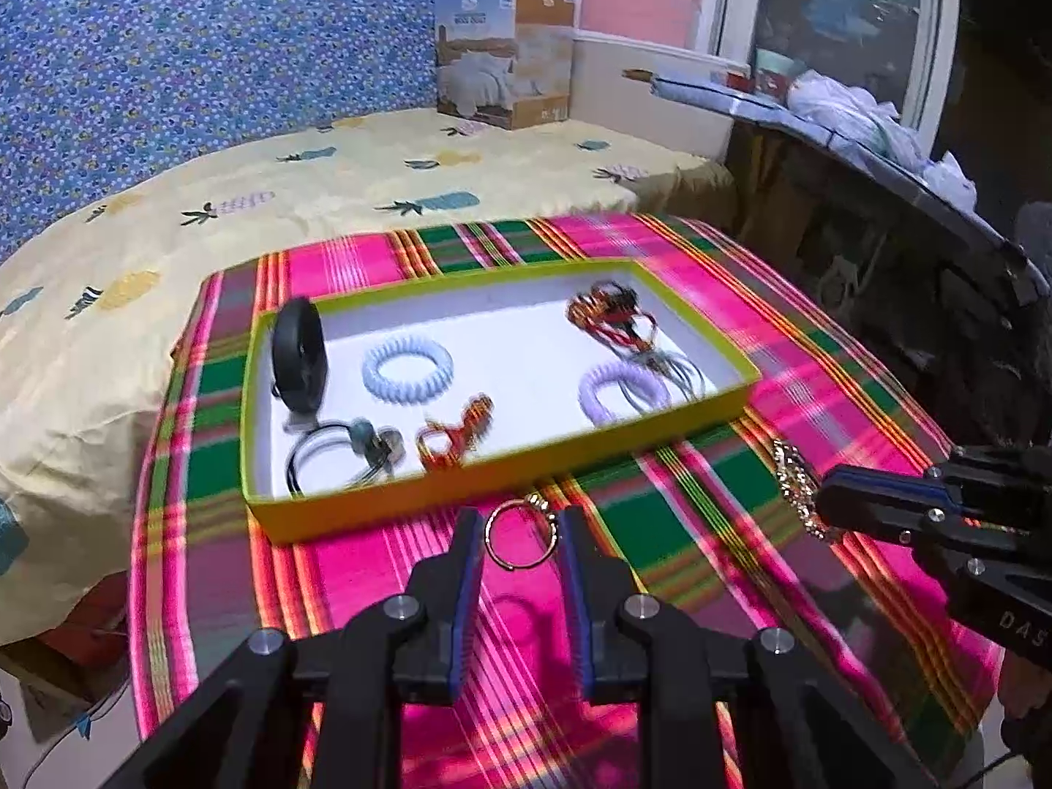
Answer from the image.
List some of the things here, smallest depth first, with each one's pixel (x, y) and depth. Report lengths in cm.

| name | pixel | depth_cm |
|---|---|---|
| black hair tie | [299, 357] | 20.5 |
| blue spiral hair tie | [424, 390] | 24.8 |
| purple spiral hair tie | [640, 380] | 26.8 |
| yellow shallow box | [507, 334] | 30.1 |

